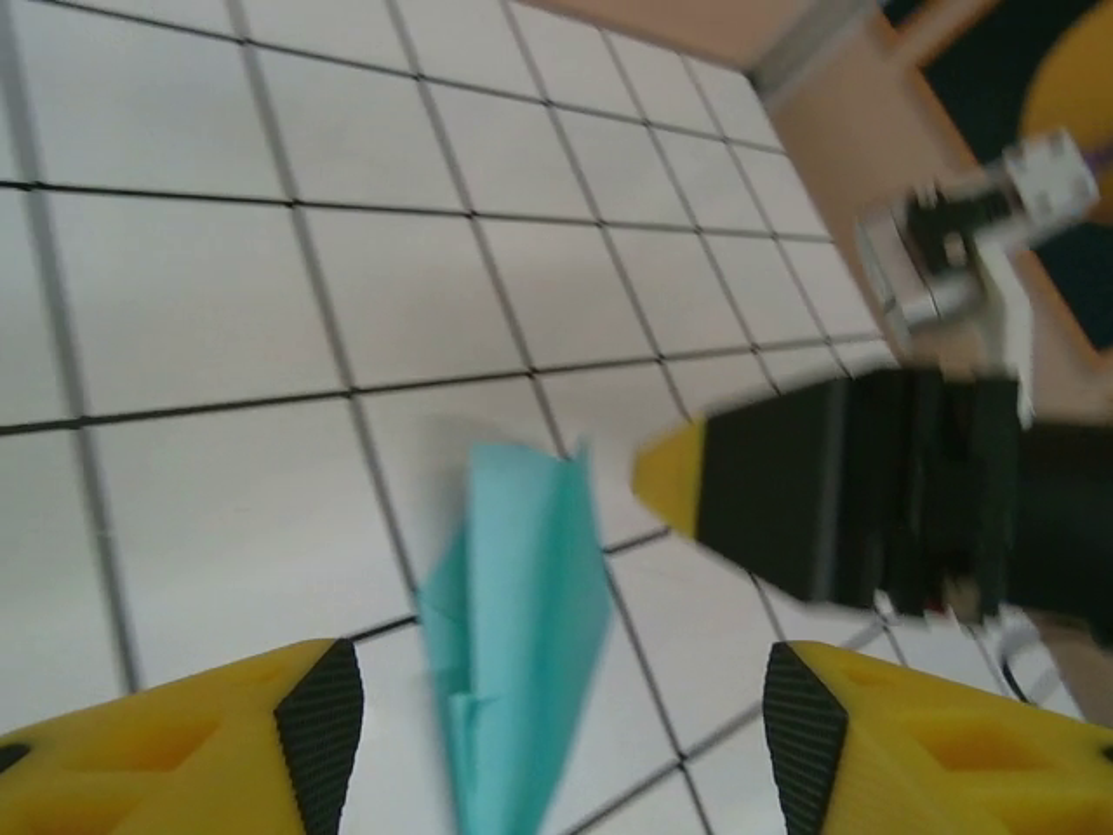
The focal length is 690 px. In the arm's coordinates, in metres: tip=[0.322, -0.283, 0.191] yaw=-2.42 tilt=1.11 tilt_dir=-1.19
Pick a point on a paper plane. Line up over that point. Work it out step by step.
Paper plane: pixel (517, 646)
Going straight down, the gripper lands at: (252, 761)
Offset right in the picture ≈ 0.086 m
Offset up in the picture ≈ 0.044 m
Picture right, in the arm's axes = (cos(yaw), sin(yaw)) = (cos(-2.42), sin(-2.42)) = (-0.751, -0.661)
Picture up, in the arm's axes = (-sin(yaw), cos(yaw)) = (0.661, -0.751)
Move = offset right * picture right + offset up * picture up = 0.086 * (-0.751, -0.661) + 0.044 * (0.661, -0.751) = (-0.036, -0.090) m
Target = tip + move = (0.322, -0.283) + (-0.036, -0.090) = (0.286, -0.373) m
Distance to move = sqrt((-0.036)^2 + (-0.090)^2) = 0.097 m
Lined up before the move (within 0.02 m)? 0.097 >= 0.02, so no
